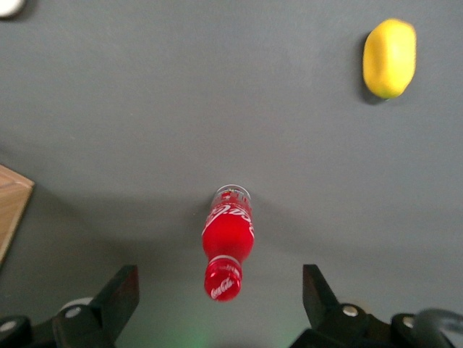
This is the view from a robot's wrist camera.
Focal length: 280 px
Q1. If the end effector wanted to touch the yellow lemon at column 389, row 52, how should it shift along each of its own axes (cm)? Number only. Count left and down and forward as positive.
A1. -17.3, -16.4, 16.2

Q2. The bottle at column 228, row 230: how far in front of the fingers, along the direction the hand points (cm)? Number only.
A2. 8.0

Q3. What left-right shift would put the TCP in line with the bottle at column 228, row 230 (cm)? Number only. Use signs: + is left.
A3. -0.4

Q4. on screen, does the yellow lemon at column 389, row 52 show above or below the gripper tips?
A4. above

